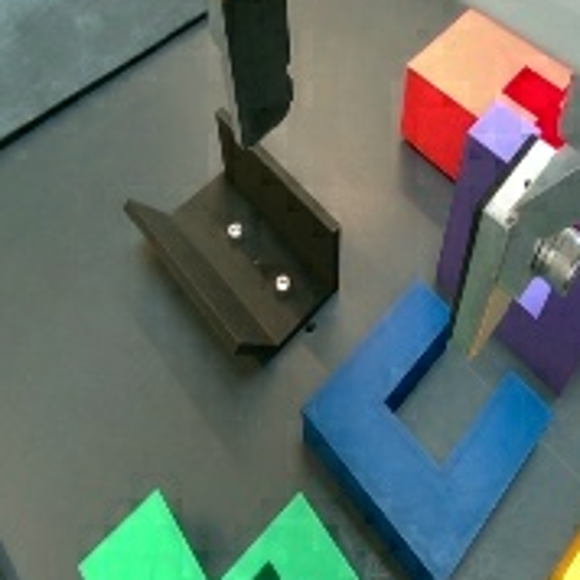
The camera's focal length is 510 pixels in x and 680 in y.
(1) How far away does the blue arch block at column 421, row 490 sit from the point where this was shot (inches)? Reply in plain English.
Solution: Around 10.0 inches.
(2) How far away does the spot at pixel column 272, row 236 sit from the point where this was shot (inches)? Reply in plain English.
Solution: Around 14.5 inches.
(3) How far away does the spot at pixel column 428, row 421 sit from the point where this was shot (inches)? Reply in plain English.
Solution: Around 11.9 inches.
